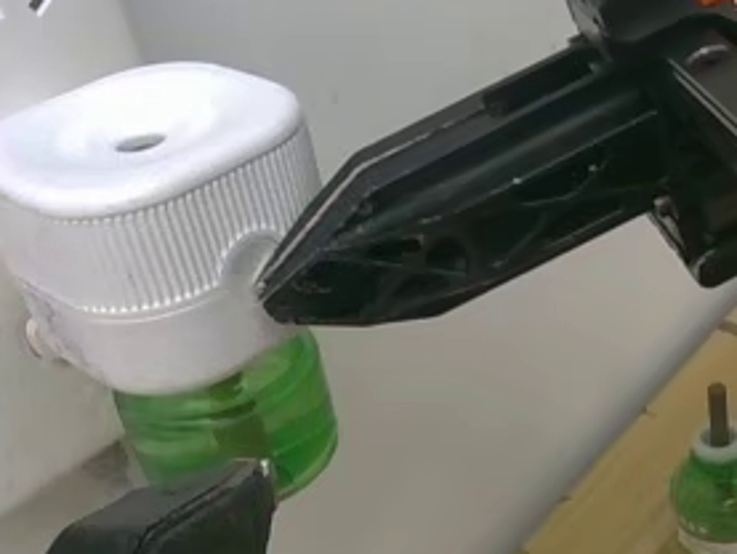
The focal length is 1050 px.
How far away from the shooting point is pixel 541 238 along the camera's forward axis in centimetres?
17.6

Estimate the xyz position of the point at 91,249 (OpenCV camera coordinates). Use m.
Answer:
(-0.045, -0.004, 0.184)

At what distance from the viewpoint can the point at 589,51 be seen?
7.02 inches

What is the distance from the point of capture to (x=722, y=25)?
0.164 metres

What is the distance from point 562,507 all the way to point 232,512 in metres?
0.386

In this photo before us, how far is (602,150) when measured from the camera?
0.556 feet

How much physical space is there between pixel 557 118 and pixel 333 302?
4.8cm

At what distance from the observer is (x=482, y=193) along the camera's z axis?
17.0 cm

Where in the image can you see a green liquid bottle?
(232, 414)

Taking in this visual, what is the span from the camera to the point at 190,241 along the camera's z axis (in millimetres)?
185

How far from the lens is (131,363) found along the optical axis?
0.193 metres

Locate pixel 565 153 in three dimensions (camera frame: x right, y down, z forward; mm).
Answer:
(32, -20, 169)

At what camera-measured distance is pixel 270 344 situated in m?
0.198
